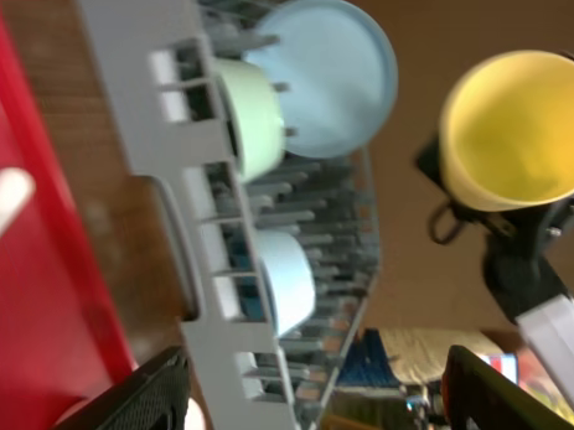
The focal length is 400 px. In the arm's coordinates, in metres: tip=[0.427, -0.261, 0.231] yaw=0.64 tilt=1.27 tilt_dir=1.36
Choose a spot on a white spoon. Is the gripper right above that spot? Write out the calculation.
White spoon: pixel (6, 191)
Spot straight below the gripper: left of the image
Error right in the image ≈ 0.051 m
Error up in the image ≈ 0.084 m
Image right, in the arm's axes = (cos(yaw), sin(yaw)) = (cos(0.64), sin(0.64)) = (0.802, 0.597)
Image up, in the arm's axes = (-sin(yaw), cos(yaw)) = (-0.597, 0.802)
Move = error right × image right + error up × image up = 0.051 × (0.802, 0.597) + 0.084 × (-0.597, 0.802) = (-0.009, 0.098) m
New position = tip + move = (0.427, -0.261) + (-0.009, 0.098) = (0.418, -0.163) m
Distance to move = √((-0.009)² + 0.098²) = 0.098 m
Lined up (within 0.02 m)? 0.098 ≥ 0.02, so no
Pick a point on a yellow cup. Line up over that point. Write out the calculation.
Yellow cup: pixel (527, 133)
Spot straight below the gripper: left of the image
Error right in the image ≈ 0.181 m
Error up in the image ≈ 0.129 m
Image right, in the arm's axes = (cos(yaw), sin(yaw)) = (cos(0.64), sin(0.64)) = (0.802, 0.597)
Image up, in the arm's axes = (-sin(yaw), cos(yaw)) = (-0.597, 0.802)
Move = error right × image right + error up × image up = 0.181 × (0.802, 0.597) + 0.129 × (-0.597, 0.802) = (0.068, 0.212) m
New position = tip + move = (0.427, -0.261) + (0.068, 0.212) = (0.495, -0.049) m
Distance to move = √(0.068² + 0.212²) = 0.223 m
Already lined up (within 0.02 m)? 0.223 ≥ 0.02, so no
